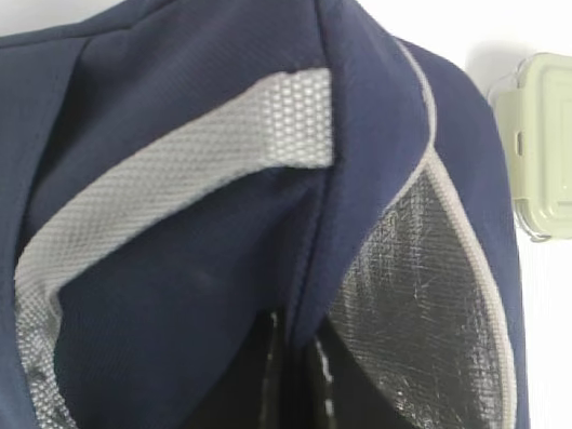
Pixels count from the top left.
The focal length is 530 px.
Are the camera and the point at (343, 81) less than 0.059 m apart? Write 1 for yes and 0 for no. 0
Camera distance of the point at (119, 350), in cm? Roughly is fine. 12 cm.
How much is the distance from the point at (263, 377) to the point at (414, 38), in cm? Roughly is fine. 33 cm.
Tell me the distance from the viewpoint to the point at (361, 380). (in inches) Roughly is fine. 3 in.
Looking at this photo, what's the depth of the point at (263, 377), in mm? 88 mm.
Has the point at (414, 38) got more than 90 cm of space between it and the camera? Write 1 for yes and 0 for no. 0
